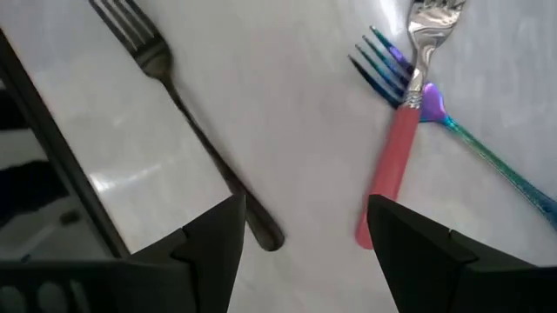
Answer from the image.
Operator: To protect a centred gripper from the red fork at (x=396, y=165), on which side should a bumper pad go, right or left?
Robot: right
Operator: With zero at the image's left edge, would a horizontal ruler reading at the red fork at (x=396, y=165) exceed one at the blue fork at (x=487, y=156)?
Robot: no
